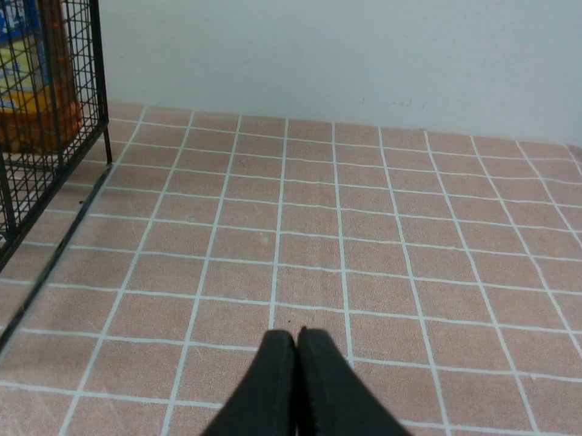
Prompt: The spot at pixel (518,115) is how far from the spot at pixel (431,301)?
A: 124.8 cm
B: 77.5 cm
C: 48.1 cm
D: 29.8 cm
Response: D

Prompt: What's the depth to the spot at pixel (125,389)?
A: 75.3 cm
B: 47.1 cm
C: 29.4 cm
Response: C

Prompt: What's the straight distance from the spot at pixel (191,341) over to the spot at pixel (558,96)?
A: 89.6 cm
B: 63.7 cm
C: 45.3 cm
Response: C

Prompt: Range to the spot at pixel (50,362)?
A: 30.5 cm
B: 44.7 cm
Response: A

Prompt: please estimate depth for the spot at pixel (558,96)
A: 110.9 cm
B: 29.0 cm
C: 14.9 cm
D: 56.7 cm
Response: D

